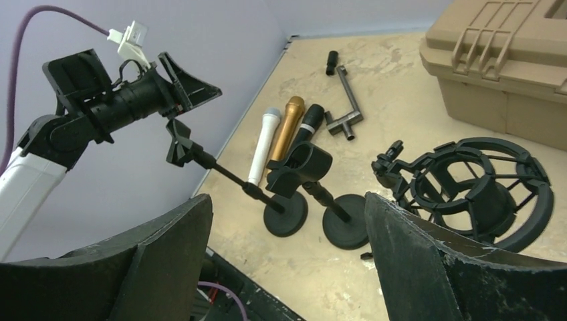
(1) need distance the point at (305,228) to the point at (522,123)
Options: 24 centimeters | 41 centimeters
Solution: 41 centimeters
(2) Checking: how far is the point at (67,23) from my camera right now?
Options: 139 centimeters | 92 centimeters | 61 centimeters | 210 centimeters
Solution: 61 centimeters
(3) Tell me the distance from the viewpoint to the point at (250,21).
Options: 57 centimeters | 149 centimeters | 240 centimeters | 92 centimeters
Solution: 92 centimeters
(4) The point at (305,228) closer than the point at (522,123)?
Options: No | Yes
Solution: No
